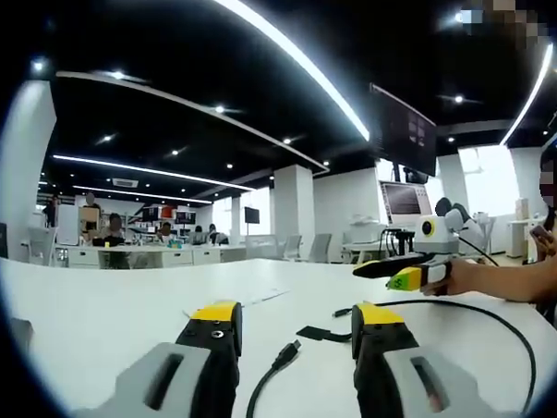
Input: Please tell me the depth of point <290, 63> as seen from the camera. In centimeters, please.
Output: Approximately 198.2 cm
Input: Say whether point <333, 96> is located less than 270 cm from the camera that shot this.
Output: Yes
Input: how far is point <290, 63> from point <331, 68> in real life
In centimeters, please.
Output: Approximately 52.3 cm
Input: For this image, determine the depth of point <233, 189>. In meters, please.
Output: Approximately 6.053 m
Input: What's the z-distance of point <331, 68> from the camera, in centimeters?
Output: Approximately 194.9 cm
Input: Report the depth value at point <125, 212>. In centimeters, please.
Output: Approximately 503.4 cm
